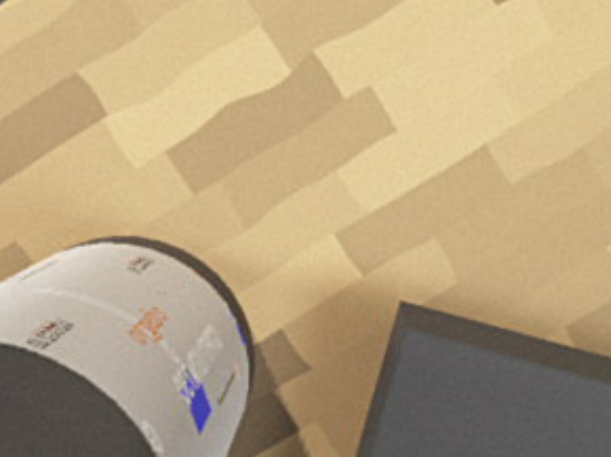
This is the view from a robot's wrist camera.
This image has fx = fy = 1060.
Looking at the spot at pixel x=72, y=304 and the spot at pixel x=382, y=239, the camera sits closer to the spot at pixel x=72, y=304.
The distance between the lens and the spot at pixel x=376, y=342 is 0.279 meters.
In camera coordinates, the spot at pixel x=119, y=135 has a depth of 0.276 meters.
